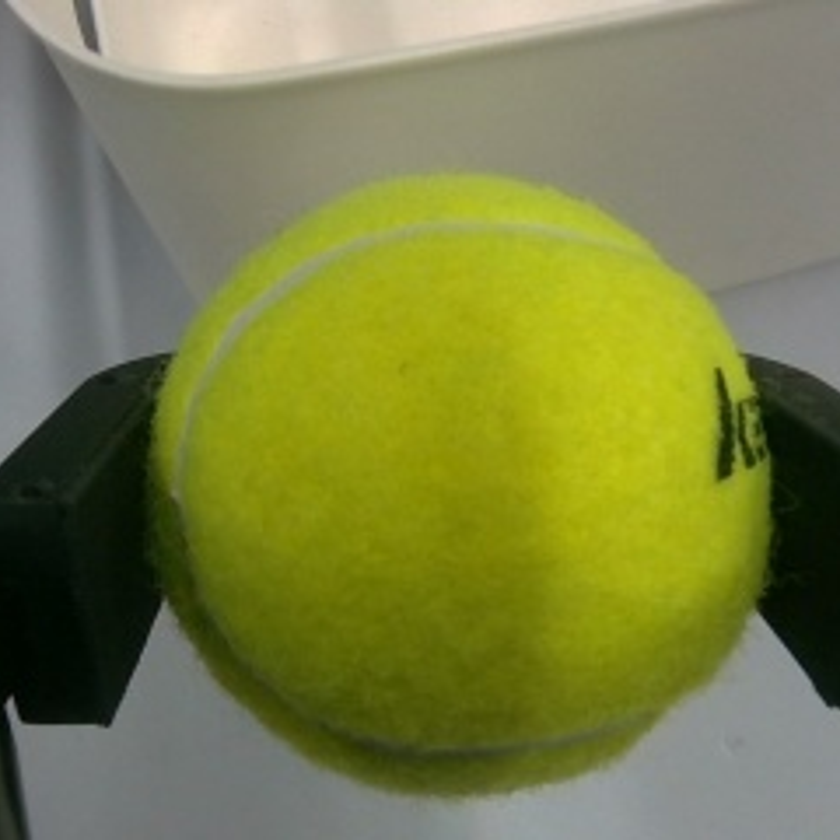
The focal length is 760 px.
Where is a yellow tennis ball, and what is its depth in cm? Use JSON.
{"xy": [463, 463], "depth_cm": 7.2}
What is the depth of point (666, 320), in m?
0.079
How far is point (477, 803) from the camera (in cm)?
20.8
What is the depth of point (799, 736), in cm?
21.3
